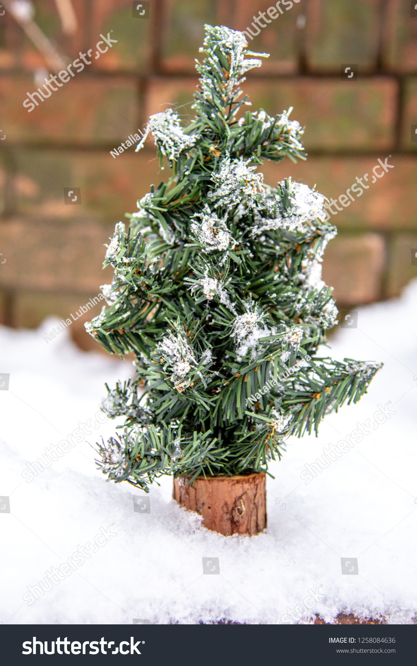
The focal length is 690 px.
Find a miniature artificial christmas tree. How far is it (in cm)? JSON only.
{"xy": [222, 301], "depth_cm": 29.7}
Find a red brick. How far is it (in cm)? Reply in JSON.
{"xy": [332, 109], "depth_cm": 54.7}
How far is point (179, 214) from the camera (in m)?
0.313
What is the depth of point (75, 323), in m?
0.581
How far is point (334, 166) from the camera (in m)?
0.552
